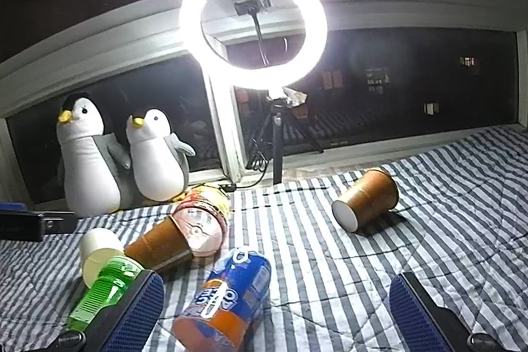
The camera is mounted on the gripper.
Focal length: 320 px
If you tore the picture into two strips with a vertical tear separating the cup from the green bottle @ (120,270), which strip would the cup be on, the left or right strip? right
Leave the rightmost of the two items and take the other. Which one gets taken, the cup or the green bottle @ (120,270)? the green bottle
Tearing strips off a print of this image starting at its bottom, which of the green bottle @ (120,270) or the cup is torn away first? the green bottle
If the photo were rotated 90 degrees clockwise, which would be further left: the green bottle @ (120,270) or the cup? the green bottle
